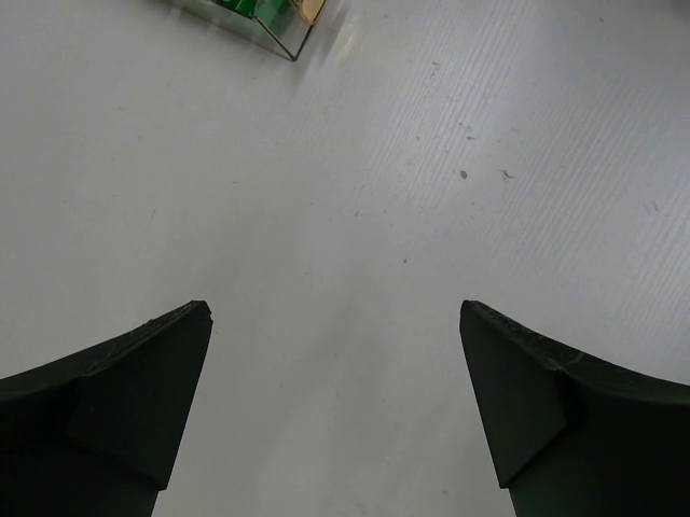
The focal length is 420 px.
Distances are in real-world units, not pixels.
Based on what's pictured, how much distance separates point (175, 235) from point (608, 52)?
0.336 meters

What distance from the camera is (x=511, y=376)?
0.104 meters

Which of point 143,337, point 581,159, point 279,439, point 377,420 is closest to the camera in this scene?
point 143,337

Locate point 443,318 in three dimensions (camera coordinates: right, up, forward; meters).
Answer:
(0.066, -0.037, 0.290)

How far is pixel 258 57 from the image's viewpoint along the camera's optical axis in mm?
325

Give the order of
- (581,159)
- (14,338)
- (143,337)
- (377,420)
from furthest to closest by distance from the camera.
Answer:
(14,338)
(377,420)
(581,159)
(143,337)

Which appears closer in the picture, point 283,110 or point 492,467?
point 492,467

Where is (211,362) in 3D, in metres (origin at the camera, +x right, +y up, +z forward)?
(-0.110, -0.079, 0.341)

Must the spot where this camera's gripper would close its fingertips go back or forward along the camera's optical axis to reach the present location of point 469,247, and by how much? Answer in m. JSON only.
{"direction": "forward", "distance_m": 0.135}

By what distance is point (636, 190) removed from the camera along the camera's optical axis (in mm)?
256

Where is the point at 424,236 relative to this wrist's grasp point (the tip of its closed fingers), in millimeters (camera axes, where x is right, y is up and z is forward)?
(59, 36, 143)

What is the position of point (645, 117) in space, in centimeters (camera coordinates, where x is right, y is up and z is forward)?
(18.1, 8.9, 25.4)

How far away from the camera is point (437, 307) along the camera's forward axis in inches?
11.46

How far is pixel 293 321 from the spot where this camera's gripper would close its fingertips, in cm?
17.7

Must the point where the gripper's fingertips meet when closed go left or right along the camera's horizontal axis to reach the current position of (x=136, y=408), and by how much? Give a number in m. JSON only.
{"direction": "left", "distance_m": 0.045}

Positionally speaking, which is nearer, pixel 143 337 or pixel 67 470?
pixel 67 470

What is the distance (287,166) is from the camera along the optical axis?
320 millimetres

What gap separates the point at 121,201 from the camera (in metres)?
0.363

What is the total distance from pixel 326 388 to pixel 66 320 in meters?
0.255

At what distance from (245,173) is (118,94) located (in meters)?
0.146

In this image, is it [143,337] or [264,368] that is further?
[264,368]

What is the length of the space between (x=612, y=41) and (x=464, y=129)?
0.101 metres

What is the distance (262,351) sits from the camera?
1.077 feet

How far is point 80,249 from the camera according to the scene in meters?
0.377

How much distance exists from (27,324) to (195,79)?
0.281 meters

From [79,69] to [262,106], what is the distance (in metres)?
0.189

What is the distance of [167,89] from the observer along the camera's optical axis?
0.348 metres
